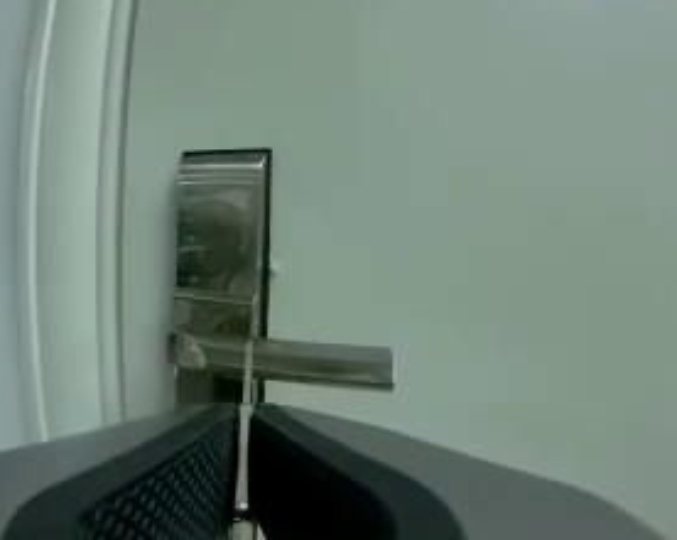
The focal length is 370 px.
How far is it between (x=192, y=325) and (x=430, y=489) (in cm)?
20.8

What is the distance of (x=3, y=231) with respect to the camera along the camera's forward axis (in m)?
0.275

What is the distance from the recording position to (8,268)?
0.278 metres

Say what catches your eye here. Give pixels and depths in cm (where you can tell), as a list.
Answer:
- key (246,440)
- lock plate (224,234): 23.4 cm

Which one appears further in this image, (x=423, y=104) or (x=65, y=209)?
(x=65, y=209)

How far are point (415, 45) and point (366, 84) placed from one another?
0.132ft

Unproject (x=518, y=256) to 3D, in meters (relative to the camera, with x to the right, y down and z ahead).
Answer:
(0.107, -0.007, 0.217)

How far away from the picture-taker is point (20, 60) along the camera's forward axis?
0.253m

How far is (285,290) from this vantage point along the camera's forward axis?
0.240m

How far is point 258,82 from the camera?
8.93 inches

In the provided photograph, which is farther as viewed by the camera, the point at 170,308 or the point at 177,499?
the point at 170,308

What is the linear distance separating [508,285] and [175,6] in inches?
12.23

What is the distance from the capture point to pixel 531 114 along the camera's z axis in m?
0.206

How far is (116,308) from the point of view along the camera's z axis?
0.882ft

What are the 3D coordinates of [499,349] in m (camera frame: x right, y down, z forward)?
(0.099, 0.049, 0.225)

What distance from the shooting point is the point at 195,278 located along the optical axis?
9.45 inches

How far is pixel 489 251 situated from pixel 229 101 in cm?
19.5
